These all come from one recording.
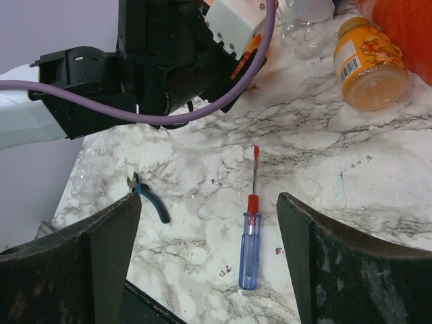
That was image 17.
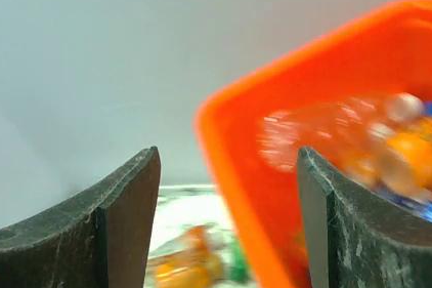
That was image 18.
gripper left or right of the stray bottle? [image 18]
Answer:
left
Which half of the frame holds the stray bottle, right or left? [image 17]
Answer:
right
